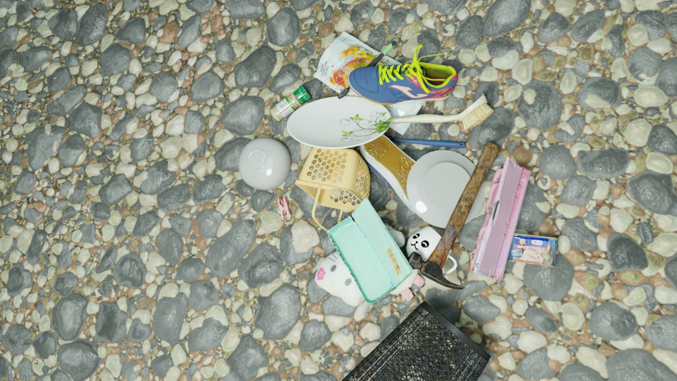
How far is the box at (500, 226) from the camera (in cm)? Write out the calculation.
Edge pixels: (515, 162), (484, 276)
Real size ≈ 23.5 cm
Apparent size = √((515 - 484)² + (276 - 162)²) = 118 px
Focal length ≈ 490 px
Depth = focal length · real size / apparent size = 490 · 23.5 / 118 = 97.6 cm
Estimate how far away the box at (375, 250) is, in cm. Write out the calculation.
Edge pixels: (345, 219), (392, 291)
Real size ≈ 17.9 cm
Apparent size = √((392 - 345)² + (291 - 219)²) = 86 px
Depth = focal length · real size / apparent size = 490 · 17.9 / 86 = 102.0 cm
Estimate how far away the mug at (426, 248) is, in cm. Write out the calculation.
Edge pixels: (407, 239), (457, 265)
Real size ≈ 11.9 cm
Apparent size = √((457 - 407)² + (265 - 239)²) = 56 px
Depth = focal length · real size / apparent size = 490 · 11.9 / 56 = 104.1 cm
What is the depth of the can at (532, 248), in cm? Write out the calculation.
Edge pixels: (511, 246), (556, 252)
Real size ≈ 9.4 cm
Apparent size = √((556 - 511)² + (252 - 246)²) = 45 px
Depth = focal length · real size / apparent size = 490 · 9.4 / 45 = 102.4 cm
